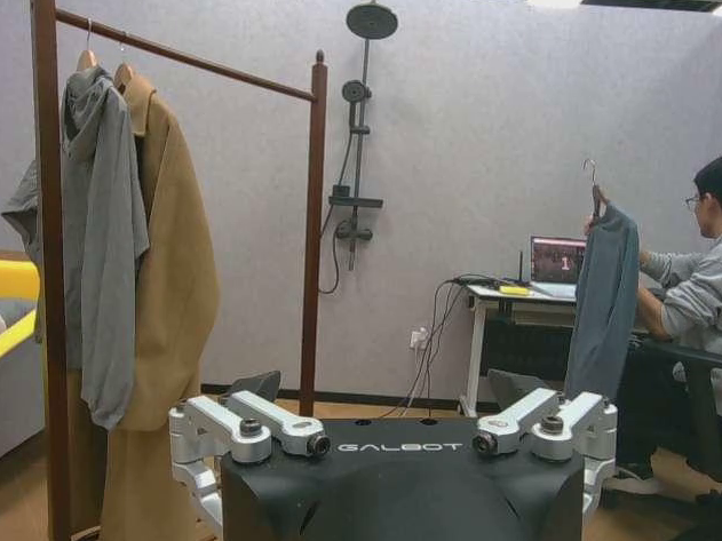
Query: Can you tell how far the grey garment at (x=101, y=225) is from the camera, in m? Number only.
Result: 0.86
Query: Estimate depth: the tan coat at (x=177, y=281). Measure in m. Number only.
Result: 0.92
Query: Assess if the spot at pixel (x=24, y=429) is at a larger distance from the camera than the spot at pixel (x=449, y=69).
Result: no
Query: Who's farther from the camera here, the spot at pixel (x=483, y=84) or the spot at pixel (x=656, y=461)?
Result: spot at pixel (x=483, y=84)
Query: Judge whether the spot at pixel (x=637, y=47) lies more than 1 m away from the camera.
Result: yes
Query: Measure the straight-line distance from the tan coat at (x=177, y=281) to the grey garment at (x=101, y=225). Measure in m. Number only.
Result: 0.18
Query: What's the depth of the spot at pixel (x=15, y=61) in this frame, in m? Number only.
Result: 2.27
